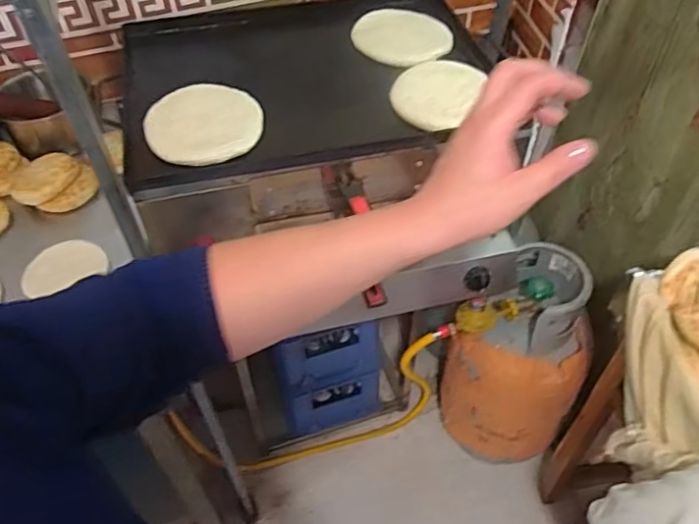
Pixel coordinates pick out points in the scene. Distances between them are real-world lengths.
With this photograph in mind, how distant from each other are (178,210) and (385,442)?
1073 mm

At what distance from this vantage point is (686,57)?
106.2 centimetres

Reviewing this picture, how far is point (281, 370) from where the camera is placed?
1.469 meters

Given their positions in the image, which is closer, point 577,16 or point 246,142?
point 246,142

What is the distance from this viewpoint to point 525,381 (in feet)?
4.289

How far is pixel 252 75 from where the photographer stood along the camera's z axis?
3.872 ft

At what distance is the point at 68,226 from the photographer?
1136mm

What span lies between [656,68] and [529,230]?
0.498 metres

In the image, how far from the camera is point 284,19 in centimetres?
125.2

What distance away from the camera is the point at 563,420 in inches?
56.61

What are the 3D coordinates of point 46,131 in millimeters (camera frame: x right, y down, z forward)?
(-603, -259, 1185)

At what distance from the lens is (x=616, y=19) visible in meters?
1.223

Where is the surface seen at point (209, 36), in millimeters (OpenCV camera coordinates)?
(-286, -460, 1215)

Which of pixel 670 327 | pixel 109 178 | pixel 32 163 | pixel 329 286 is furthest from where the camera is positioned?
pixel 32 163

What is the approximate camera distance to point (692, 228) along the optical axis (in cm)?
108.9

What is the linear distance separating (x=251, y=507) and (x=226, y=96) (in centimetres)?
110.8

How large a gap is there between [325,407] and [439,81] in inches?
38.02

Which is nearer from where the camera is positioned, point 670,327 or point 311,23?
point 670,327

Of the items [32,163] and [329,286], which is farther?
[32,163]

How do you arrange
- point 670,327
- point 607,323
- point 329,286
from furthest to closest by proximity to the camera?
point 607,323
point 670,327
point 329,286

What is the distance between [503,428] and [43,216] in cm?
111.2

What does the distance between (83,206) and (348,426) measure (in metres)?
0.991

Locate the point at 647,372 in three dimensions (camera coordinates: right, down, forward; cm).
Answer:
(44.8, 16.6, 89.4)
